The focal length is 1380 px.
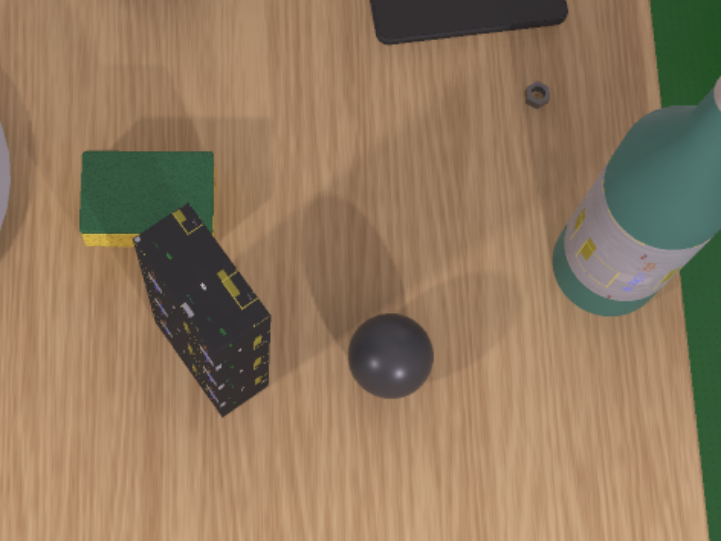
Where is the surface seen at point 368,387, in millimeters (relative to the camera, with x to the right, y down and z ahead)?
(5, 76, 902)

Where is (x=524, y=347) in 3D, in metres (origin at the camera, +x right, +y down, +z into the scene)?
(0.112, 0.053, 0.954)

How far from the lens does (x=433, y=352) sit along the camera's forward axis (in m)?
0.911

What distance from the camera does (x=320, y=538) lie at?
2.972ft

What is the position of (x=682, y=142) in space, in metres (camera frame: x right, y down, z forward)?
(0.171, -0.068, 0.750)

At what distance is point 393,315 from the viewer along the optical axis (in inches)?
35.73

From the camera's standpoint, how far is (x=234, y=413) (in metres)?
0.926

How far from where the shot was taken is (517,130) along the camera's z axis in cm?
100.1

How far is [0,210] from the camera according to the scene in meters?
0.939

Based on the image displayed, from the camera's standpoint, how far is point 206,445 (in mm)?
918

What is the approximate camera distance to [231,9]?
1.013m

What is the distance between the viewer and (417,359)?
0.893 meters

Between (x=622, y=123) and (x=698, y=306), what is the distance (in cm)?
77.7
